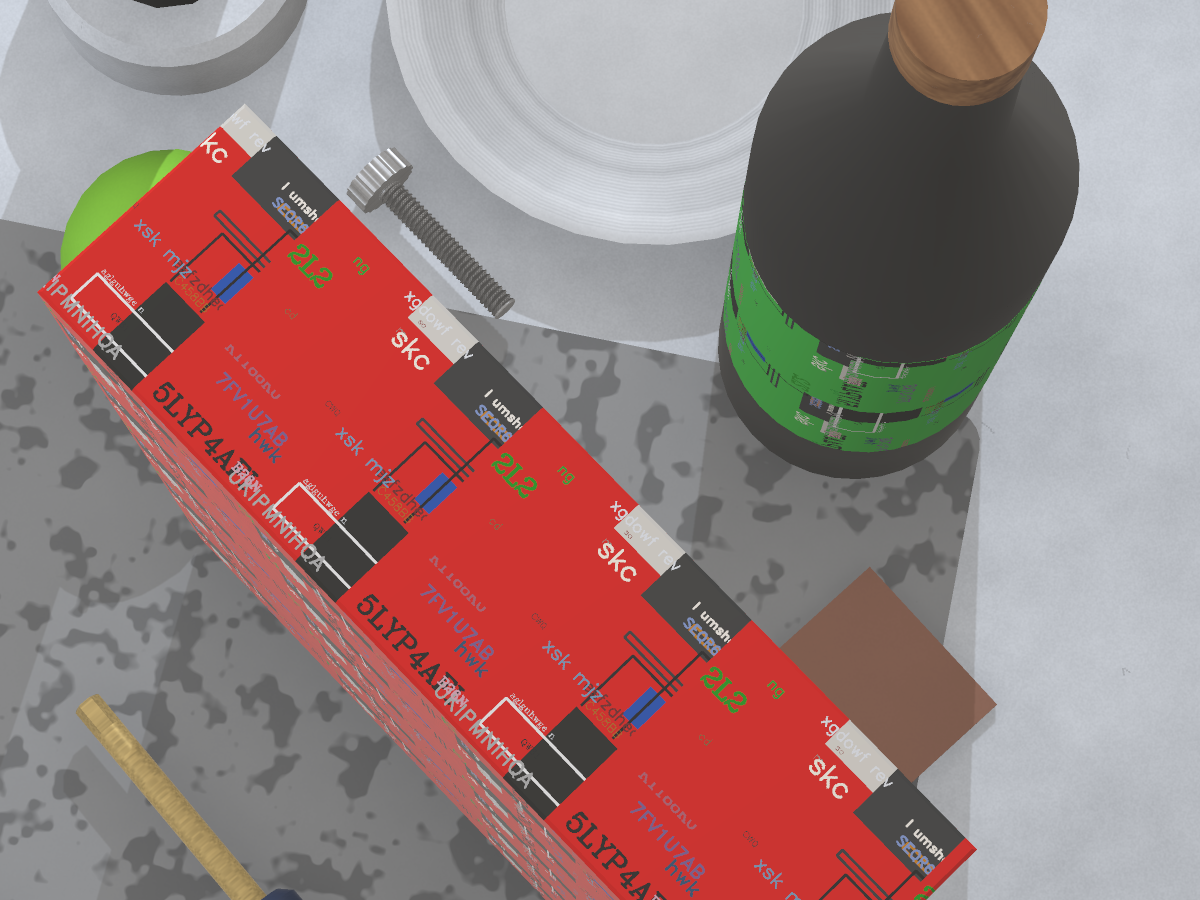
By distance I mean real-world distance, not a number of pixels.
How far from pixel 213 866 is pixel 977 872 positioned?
8.27 inches

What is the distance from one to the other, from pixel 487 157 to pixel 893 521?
0.154 metres

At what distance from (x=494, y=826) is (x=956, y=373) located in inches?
6.31

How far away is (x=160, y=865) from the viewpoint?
0.929 m

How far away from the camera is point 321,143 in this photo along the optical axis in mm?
969

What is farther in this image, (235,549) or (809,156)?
(235,549)

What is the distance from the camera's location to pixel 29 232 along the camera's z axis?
3.160 ft

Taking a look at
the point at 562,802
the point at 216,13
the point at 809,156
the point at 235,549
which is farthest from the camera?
the point at 216,13

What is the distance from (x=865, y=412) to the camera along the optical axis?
33.89 inches

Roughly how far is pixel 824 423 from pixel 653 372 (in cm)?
8.5

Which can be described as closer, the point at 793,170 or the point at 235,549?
the point at 793,170

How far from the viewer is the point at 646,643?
2.126ft

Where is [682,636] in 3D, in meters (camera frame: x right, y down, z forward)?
(0.016, 0.036, 0.648)

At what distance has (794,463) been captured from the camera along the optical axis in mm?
949

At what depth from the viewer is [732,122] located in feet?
3.172

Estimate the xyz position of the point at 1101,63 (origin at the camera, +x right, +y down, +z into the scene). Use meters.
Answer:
(0.145, -0.112, 0.975)

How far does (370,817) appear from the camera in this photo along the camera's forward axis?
931mm
